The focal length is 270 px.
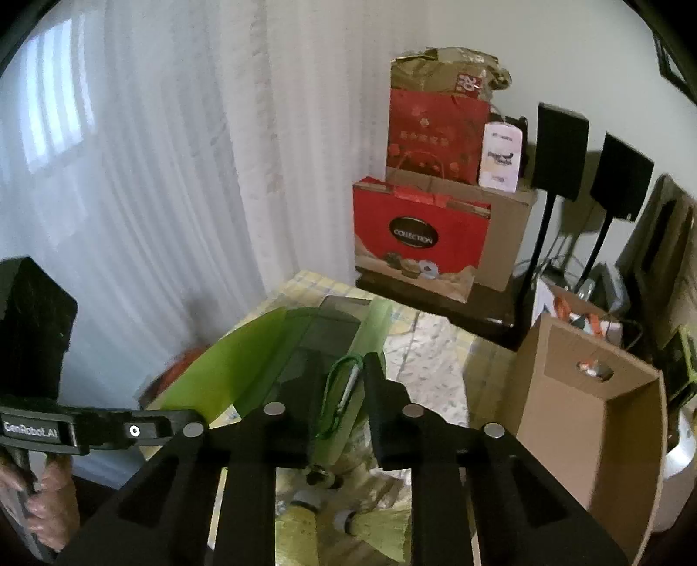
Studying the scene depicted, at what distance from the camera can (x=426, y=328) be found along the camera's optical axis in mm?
342

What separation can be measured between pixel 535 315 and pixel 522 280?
0.397 metres

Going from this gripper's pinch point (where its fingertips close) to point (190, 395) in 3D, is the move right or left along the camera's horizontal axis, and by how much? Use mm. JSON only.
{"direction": "left", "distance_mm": 82}

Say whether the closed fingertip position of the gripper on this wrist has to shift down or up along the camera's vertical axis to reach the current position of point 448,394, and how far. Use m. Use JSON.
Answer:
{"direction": "down", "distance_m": 0.072}

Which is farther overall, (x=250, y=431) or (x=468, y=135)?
(x=468, y=135)

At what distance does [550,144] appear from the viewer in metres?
0.421

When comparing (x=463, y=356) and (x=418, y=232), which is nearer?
(x=463, y=356)

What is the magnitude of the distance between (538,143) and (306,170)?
0.554 metres

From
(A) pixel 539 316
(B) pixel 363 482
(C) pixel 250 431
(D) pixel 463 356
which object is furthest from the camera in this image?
(D) pixel 463 356

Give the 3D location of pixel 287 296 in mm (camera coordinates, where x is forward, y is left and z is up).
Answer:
(426, 87, -12)

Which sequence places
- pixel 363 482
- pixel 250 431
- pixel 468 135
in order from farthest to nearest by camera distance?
pixel 468 135 → pixel 363 482 → pixel 250 431

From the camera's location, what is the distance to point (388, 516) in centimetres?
15.5

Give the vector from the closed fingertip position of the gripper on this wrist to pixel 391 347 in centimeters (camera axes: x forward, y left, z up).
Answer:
(20.2, -6.3, -3.8)

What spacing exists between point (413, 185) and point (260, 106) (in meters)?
0.424

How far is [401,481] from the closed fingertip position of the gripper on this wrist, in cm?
15.8

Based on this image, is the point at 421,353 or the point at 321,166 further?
the point at 321,166

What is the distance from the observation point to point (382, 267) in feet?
2.305

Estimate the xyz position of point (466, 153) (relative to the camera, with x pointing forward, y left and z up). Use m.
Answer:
(0.503, -0.282, 0.305)

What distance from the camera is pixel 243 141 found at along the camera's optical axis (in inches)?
11.57

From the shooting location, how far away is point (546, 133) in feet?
1.339

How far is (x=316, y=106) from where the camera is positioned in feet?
1.191

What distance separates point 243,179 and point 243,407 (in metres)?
0.296

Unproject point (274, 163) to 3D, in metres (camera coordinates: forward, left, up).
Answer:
(0.351, 0.097, 0.183)

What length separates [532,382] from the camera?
0.182 m

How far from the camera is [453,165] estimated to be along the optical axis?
1.750ft

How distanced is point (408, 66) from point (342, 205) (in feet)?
1.299

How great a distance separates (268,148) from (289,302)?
0.234 meters
